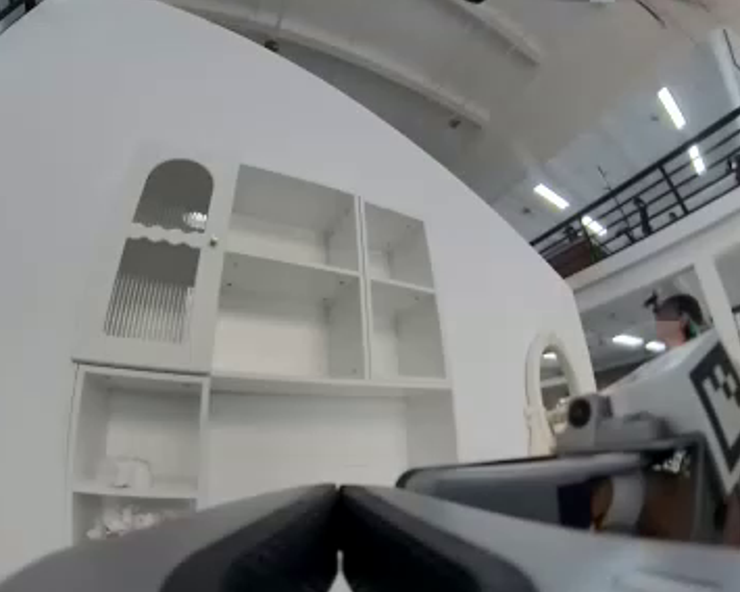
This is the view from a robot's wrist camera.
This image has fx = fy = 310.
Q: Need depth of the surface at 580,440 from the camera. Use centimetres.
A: 16.8 cm
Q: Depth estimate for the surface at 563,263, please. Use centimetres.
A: 467.5 cm
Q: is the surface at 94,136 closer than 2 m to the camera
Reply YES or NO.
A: YES
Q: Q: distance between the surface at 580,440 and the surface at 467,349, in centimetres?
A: 129.5 cm
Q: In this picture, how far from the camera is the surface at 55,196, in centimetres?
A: 73.7 cm
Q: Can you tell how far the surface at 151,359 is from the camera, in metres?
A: 0.550 m
